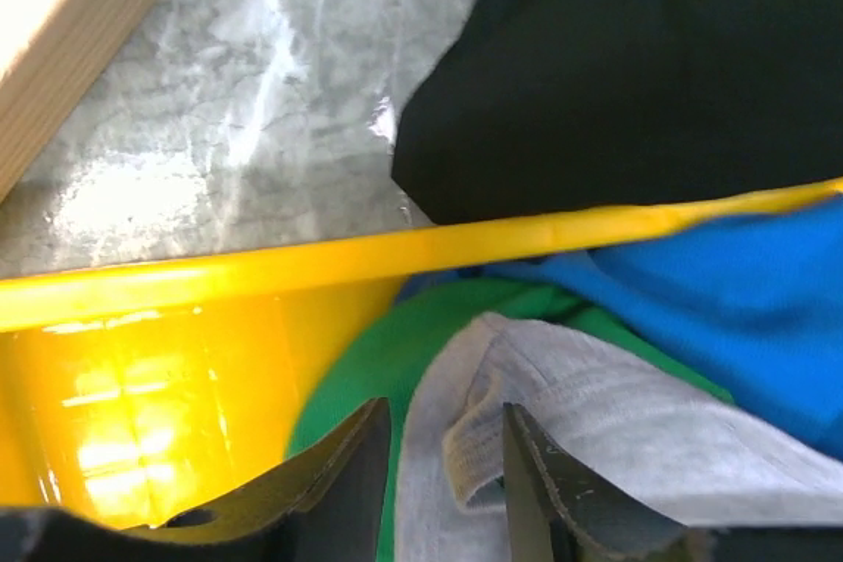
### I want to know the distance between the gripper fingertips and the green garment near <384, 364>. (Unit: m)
About 0.051 meters straight-line.

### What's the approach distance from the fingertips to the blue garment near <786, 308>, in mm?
About 46 millimeters along the axis.

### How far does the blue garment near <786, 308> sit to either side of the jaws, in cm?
Around 10.7 centimeters right.

